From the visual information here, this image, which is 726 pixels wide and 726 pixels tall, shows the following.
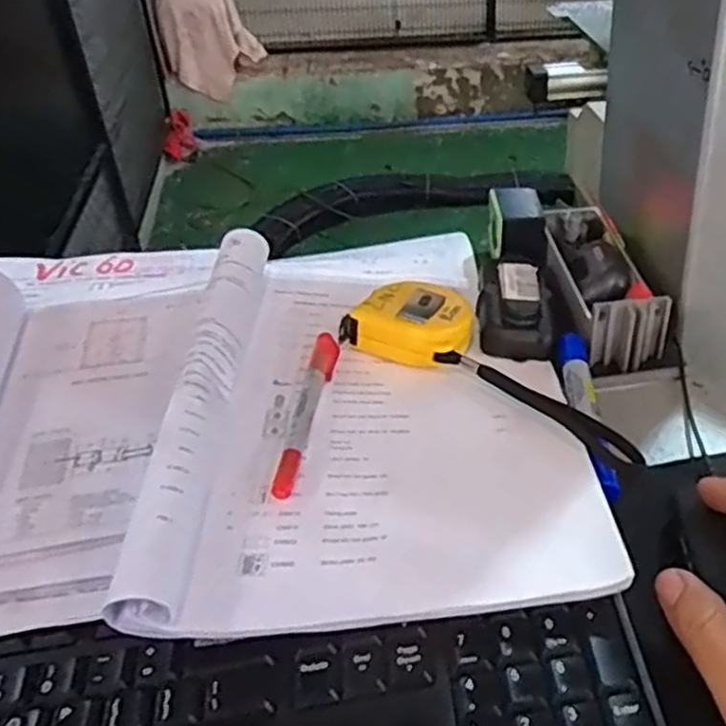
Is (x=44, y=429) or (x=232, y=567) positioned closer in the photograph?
(x=232, y=567)

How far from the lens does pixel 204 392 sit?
1.366 feet

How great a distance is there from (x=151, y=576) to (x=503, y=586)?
0.475 ft

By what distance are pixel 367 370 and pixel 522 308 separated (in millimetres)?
109

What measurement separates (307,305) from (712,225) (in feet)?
0.91

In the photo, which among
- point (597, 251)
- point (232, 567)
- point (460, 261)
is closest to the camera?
point (232, 567)

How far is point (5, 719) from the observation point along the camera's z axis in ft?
1.09

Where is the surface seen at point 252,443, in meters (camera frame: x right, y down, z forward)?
(-0.053, 0.041, 0.409)

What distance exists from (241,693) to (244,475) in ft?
0.34

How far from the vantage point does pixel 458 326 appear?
1.553 ft

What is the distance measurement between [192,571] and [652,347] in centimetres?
30.9

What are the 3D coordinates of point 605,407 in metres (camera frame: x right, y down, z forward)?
(0.148, 0.027, 0.439)

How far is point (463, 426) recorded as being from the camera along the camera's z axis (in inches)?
16.60

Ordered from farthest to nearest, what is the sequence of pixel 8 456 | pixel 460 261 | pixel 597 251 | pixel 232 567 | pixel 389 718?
pixel 460 261
pixel 597 251
pixel 8 456
pixel 232 567
pixel 389 718

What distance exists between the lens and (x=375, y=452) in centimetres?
41.0

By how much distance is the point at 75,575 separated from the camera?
0.38m

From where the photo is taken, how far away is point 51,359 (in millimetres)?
505

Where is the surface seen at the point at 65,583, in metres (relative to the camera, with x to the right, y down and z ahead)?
(-0.129, 0.098, 0.375)

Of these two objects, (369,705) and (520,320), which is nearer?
(369,705)

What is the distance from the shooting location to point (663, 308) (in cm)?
45.5

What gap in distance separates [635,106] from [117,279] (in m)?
0.40

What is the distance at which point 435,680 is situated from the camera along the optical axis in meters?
0.32

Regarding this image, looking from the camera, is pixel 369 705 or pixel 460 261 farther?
pixel 460 261
